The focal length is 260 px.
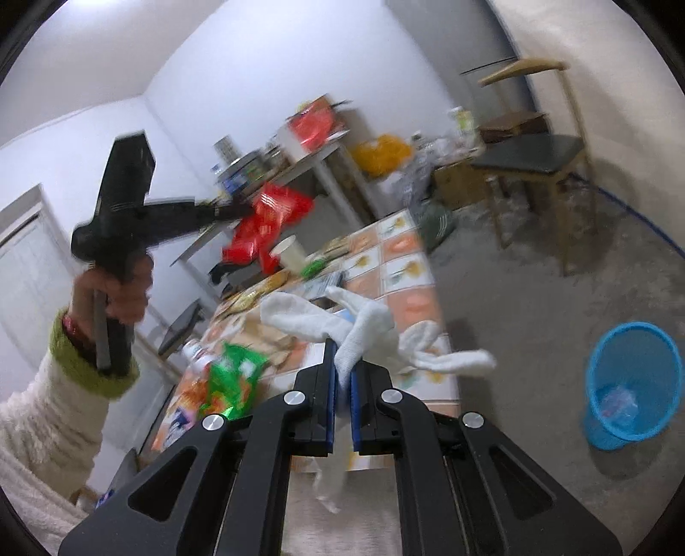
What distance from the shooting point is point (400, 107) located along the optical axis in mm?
1810

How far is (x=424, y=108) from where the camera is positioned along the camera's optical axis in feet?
5.805

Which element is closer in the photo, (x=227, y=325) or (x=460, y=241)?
(x=227, y=325)

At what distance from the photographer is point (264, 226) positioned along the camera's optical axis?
0.768 feet

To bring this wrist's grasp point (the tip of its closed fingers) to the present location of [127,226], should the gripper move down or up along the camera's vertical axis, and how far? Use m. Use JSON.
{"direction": "up", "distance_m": 0.080}

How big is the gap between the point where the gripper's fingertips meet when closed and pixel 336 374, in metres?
0.025

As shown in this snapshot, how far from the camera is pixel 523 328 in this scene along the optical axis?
67.3 centimetres

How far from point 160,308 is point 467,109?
2.728 metres

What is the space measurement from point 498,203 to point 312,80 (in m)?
1.784

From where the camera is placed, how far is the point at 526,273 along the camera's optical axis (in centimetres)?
81.8

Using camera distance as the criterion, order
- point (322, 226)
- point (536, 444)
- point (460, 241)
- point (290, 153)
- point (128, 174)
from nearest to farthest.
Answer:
point (128, 174), point (536, 444), point (290, 153), point (460, 241), point (322, 226)

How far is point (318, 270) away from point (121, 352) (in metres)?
0.484

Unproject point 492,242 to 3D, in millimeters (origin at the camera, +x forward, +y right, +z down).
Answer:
(1067, 707, -183)

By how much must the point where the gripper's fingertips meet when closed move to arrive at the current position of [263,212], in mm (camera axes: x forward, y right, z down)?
(112, -74, -104)

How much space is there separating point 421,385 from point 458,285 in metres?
0.860

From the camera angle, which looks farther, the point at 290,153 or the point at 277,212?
the point at 290,153

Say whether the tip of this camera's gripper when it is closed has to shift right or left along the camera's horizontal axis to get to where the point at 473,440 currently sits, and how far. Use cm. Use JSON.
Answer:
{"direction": "right", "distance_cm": 3.6}

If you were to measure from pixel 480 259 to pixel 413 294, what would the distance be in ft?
2.748

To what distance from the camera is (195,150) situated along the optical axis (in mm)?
2286

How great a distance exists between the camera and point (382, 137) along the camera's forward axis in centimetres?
174.0

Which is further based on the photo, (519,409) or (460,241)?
(460,241)

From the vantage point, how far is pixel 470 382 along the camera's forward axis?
664 millimetres

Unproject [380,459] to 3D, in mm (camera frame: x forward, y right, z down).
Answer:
(199, 37, 163)

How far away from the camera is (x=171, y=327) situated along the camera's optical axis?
150.9 centimetres

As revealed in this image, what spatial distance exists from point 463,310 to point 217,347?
82.7 centimetres

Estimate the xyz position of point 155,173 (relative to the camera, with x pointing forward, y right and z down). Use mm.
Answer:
(1952, -1806, -1067)

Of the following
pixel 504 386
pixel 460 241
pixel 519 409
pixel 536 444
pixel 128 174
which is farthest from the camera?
pixel 460 241
